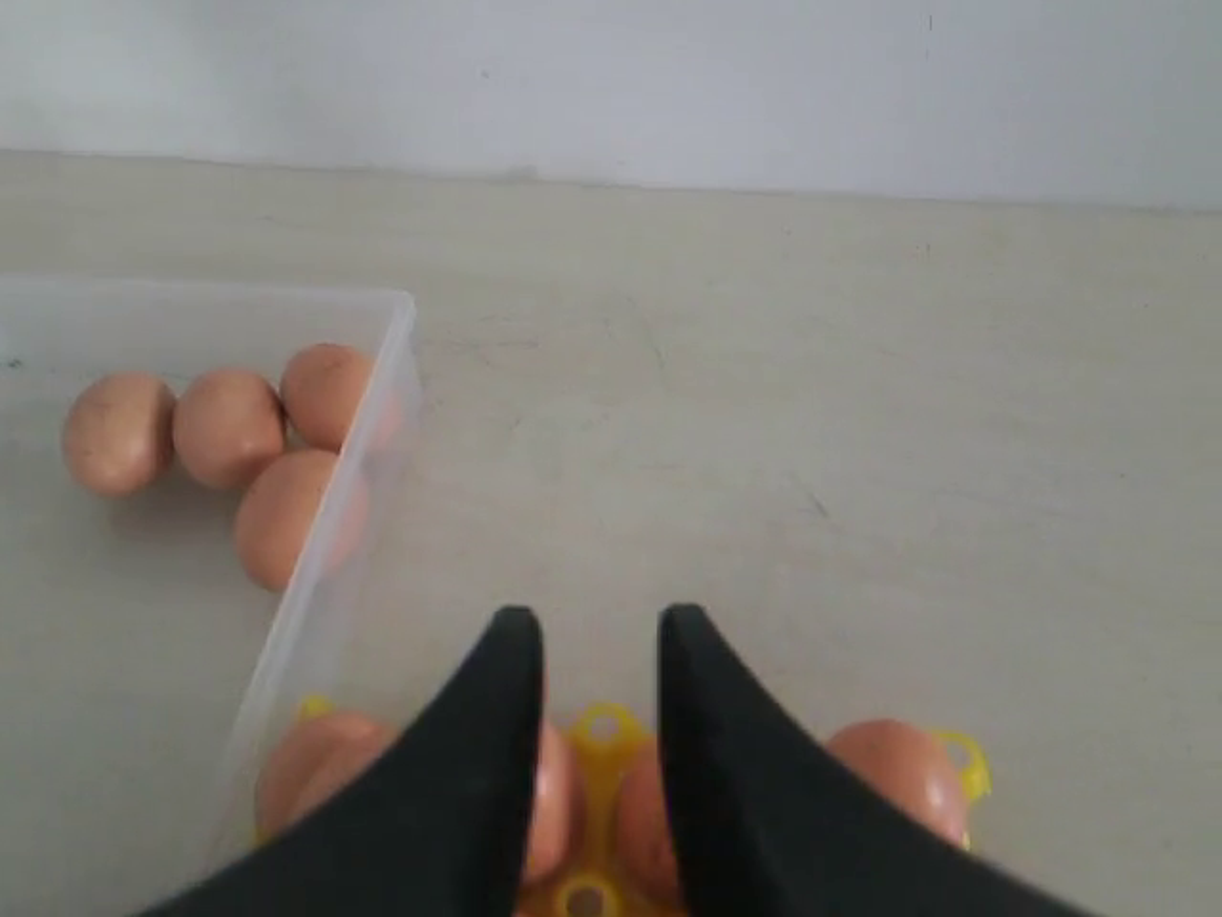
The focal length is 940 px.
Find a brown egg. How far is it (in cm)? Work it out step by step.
Pixel: (117, 444)
Edges: (62, 434), (170, 434)
Apparent size = 170 - 62 = 108 px
True size: about 4.1 cm
Distance = focal length * true size / apparent size = 940 * 4.1 / 108 = 35.7 cm
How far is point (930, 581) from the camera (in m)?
0.351
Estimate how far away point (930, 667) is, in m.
0.328
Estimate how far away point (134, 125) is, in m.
0.577
